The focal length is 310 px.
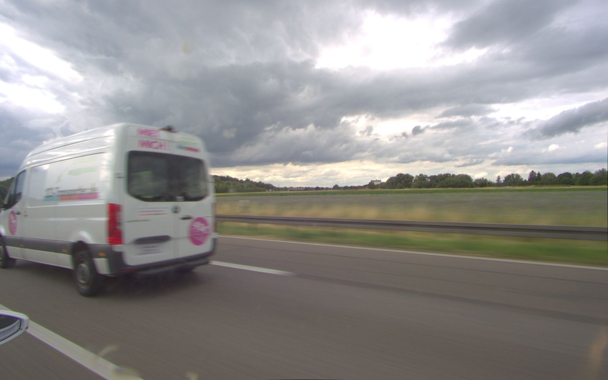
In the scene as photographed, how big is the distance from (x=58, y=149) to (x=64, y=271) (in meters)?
2.41

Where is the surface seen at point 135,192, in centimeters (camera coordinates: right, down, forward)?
(-221, -5, 407)

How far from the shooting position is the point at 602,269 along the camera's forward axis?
6.28 meters

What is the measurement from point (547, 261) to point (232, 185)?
713 cm

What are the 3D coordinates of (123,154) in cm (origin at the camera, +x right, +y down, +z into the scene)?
(-256, -56, 441)

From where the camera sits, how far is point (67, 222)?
514cm

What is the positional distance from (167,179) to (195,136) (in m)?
0.79

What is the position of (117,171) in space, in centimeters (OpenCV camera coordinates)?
(-268, -33, 446)

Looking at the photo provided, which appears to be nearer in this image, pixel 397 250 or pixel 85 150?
pixel 85 150

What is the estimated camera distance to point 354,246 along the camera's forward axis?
31.2 ft

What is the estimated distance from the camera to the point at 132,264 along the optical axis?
13.4 ft

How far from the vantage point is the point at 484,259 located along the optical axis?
7.40m

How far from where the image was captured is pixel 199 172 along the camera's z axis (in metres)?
6.12

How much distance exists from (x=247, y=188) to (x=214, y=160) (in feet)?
2.67

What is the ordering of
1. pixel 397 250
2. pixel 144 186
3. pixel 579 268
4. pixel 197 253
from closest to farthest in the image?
pixel 144 186 < pixel 197 253 < pixel 579 268 < pixel 397 250

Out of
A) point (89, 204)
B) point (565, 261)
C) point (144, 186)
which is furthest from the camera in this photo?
point (565, 261)

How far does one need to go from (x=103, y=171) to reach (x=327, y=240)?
22.9 feet

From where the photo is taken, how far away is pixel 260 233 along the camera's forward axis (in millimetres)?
12023

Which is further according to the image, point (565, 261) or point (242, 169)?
point (565, 261)

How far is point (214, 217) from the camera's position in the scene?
15.2 ft

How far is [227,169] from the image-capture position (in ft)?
18.3

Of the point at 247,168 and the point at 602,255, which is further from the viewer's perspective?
the point at 602,255

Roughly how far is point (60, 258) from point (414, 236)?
417 inches
